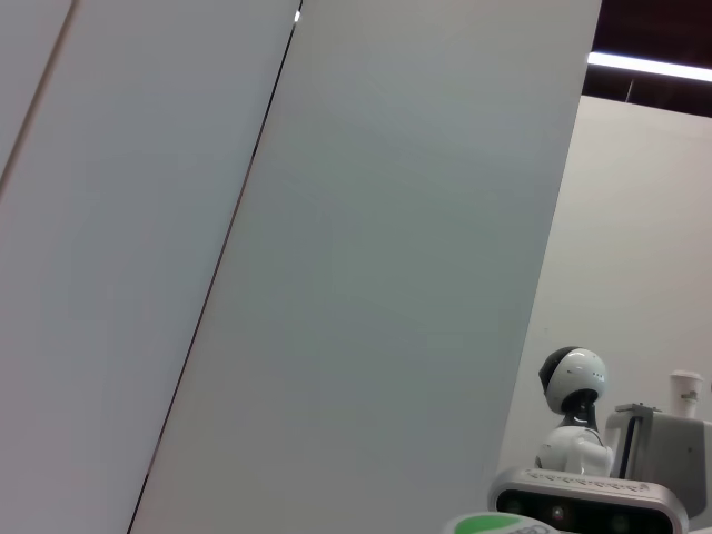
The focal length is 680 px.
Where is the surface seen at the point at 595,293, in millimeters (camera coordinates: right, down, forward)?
(1114, 104, 3070)

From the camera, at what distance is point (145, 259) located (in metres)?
0.672

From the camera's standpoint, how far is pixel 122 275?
64.1 cm

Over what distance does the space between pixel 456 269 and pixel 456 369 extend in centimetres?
12.1

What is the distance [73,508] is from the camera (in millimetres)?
673

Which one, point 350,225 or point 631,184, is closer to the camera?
point 350,225

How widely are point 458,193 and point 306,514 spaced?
1.398 ft

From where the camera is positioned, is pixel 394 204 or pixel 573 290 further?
pixel 573 290

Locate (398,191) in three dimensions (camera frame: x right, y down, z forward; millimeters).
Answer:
(63, -97, 843)

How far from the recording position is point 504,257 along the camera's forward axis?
825mm

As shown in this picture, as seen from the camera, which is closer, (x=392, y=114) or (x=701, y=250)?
(x=392, y=114)

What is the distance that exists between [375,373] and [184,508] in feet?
0.913

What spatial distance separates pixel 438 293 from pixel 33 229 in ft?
1.546

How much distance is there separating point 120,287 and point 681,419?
172.3cm

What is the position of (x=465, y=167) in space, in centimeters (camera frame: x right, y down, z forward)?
(14.5, -12.7, 84.0)

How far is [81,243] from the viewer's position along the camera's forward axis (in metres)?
0.565

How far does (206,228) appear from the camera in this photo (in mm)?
788

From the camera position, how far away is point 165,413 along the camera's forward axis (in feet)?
2.701

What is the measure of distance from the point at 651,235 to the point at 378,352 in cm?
265.6

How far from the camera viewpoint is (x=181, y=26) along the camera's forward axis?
24.76 inches

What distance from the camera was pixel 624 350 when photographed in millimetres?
3010

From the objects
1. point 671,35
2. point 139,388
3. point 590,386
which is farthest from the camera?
point 671,35

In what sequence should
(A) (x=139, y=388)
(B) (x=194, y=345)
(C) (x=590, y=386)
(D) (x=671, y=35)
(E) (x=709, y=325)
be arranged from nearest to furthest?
(A) (x=139, y=388), (B) (x=194, y=345), (C) (x=590, y=386), (E) (x=709, y=325), (D) (x=671, y=35)
